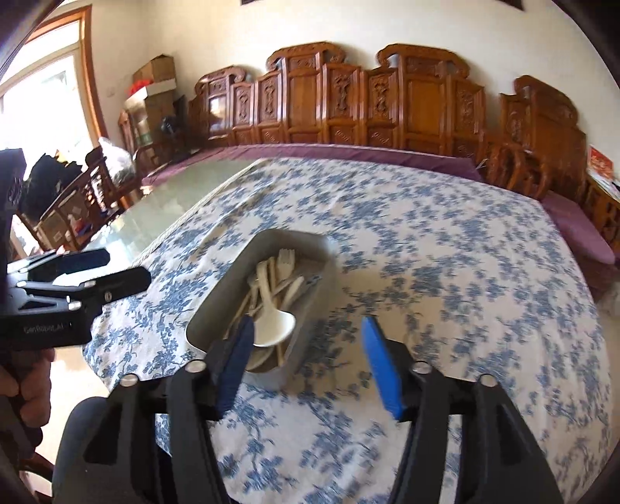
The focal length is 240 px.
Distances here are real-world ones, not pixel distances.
Input: Calculate the distance from the point at [466, 154] to the point at [323, 409].
Output: Approx. 53.3 inches.
Input: Distance of the point at [349, 225] from the lens?
Output: Approx. 17.1 inches.
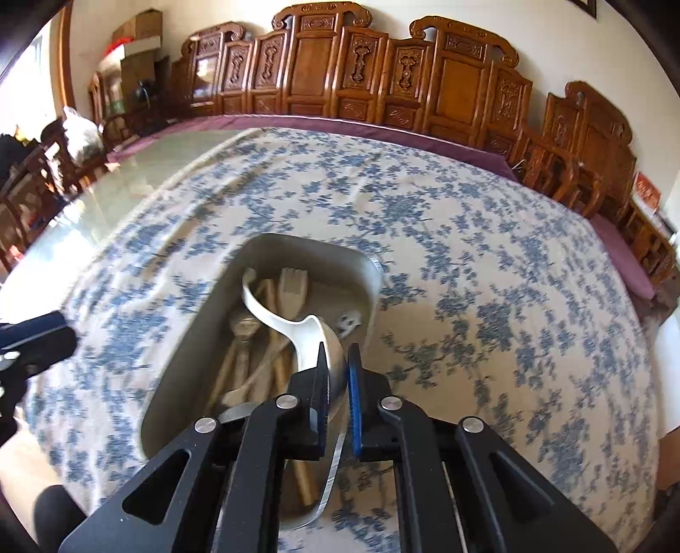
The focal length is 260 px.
Input: Calculate the distance from the point at [457, 105] to the point at [534, 383].
Output: Approx. 46.9 inches.
Input: Distance of the point at [249, 390] from the lens?
Output: Approx. 7.1 inches.
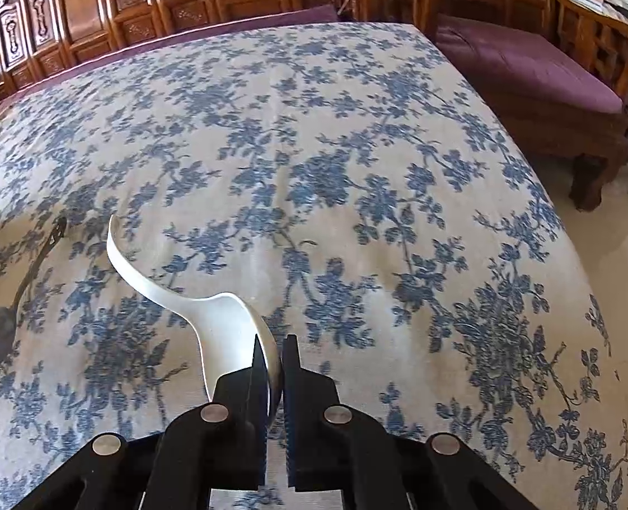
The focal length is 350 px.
Input: Calculate the distance from the point at [315, 72] to the point at [177, 53].
Output: Approx. 11.9 inches.
Input: Distance of the point at [523, 427] from the lens?
Output: Approx. 5.7 inches.
